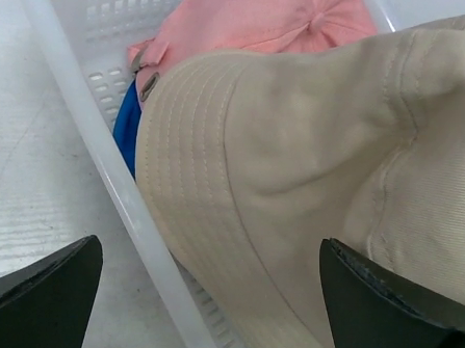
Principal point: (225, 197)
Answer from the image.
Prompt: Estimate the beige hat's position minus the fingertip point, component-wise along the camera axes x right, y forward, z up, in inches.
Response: (2.6, -0.6, 1.4)

